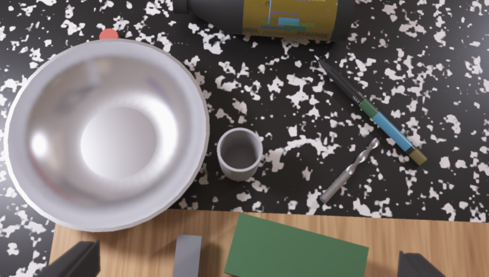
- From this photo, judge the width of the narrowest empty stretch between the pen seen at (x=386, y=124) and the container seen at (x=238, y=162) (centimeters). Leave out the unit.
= 10.2
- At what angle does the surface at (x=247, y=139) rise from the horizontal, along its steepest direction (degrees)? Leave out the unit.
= 88
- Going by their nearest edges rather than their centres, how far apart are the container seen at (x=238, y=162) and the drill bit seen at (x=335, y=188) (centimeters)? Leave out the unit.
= 6.0
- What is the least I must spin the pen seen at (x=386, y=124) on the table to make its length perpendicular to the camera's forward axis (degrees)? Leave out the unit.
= 48
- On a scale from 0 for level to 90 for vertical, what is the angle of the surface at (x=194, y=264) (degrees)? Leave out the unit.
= 0
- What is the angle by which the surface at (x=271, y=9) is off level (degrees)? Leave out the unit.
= 43
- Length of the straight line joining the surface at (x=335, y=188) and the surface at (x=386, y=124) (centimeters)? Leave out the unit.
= 7.7
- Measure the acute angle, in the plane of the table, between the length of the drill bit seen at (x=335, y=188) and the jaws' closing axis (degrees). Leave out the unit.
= 48
